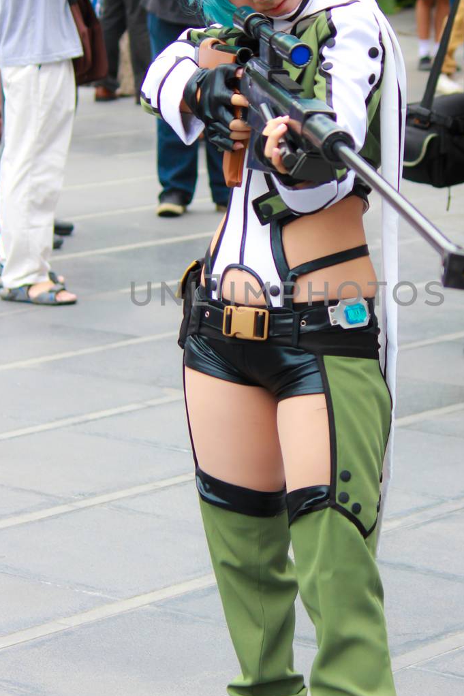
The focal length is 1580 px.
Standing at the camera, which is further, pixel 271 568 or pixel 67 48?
pixel 67 48

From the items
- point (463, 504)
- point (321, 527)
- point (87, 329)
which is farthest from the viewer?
point (87, 329)

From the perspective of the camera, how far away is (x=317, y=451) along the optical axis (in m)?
2.89

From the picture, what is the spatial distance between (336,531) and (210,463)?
32cm

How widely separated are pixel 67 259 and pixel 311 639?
4627 millimetres

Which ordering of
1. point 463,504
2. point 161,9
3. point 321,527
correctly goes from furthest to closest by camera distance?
point 161,9 → point 463,504 → point 321,527

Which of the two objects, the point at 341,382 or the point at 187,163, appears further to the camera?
the point at 187,163

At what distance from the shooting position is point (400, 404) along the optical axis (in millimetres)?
5982

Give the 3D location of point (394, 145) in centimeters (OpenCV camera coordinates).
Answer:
(31, -39, 299)

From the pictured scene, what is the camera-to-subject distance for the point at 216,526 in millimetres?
3090

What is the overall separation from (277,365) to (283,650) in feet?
1.91

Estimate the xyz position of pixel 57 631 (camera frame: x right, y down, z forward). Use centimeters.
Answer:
(-44, 71, 401)

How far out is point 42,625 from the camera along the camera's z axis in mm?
4050

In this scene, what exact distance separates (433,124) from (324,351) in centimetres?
360

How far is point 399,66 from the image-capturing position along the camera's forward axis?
9.83 feet

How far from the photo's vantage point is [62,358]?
6.57 metres

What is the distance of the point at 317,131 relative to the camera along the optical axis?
2571mm

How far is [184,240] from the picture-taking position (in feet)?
28.1

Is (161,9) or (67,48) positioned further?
(161,9)

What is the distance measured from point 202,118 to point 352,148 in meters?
0.42

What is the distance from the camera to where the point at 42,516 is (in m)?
4.82

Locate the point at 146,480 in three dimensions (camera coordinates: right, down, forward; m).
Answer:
(-0.27, 0.43, 5.14)

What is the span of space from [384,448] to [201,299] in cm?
46
